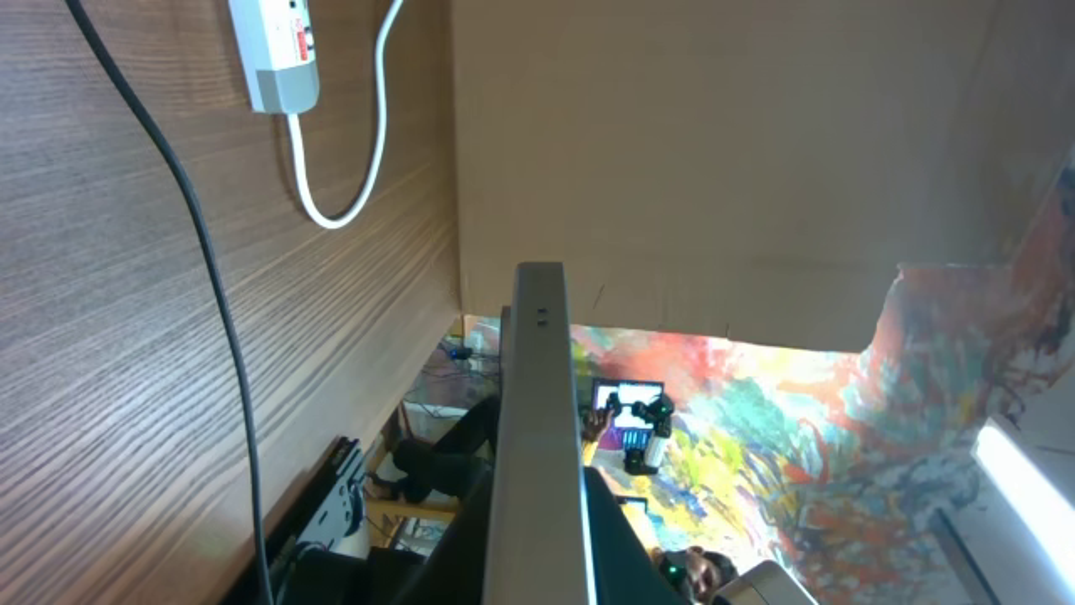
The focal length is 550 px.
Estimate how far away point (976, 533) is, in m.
2.632
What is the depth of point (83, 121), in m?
0.269
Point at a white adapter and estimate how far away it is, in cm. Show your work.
Location: (274, 32)
Edge pixels: (242, 60), (313, 48)
Span in the image = sqrt((313 - 242)**2 + (60 - 48)**2) = 72 px
Actual span ~ 5.0 cm
Distance from the camera = focal length * actual span / span in the image = 550 * 5.0 / 72 = 38.2 cm
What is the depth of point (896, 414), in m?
2.502
